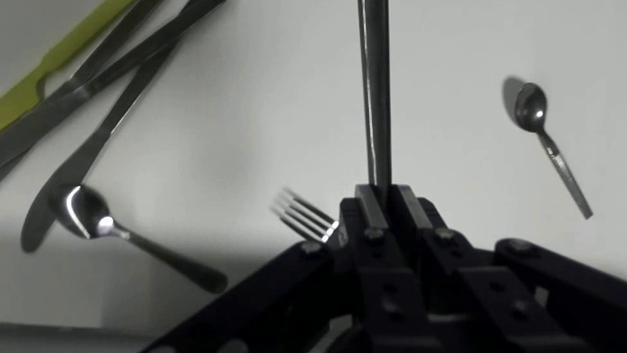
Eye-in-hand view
Behind the slim grey-silver metal fork @ <374, 69>, at a greater camera distance, sits the surface at <18, 335>, by 1.7 in.
The range from the camera to the surface at <53, 57> is 11.4 in.
The 3D distance between the surface at <53, 57> and the slim grey-silver metal fork @ <374, 69> comes to 9.2 in.
Measured point to point, the surface at <306, 63> and the surface at <525, 309> are 10.4 in apart.
In the depth comparison of the surface at <65, 56> and the surface at <525, 309>, the closer one is the surface at <525, 309>.
The surface at <306, 63> sits 12.7 in from the camera.
The distance between the lens and the surface at <240, 91> is 12.5 in.
In camera coordinates, the surface at <197, 136> has a depth of 12.4 in.
